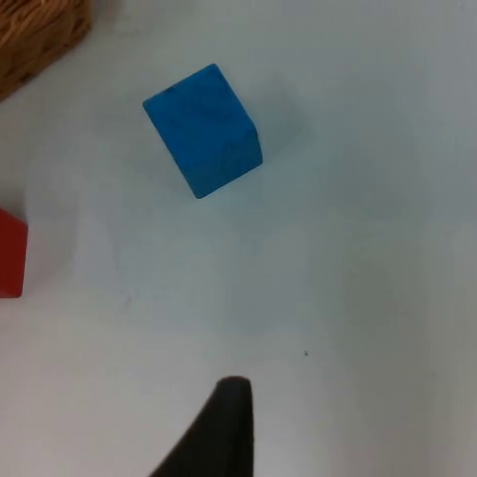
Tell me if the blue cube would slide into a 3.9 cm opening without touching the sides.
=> no
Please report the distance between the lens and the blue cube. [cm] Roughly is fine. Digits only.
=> 35
